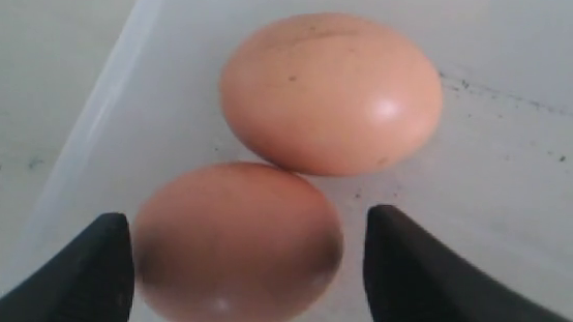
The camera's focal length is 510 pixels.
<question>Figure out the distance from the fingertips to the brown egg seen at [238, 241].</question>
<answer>0.5 cm.</answer>
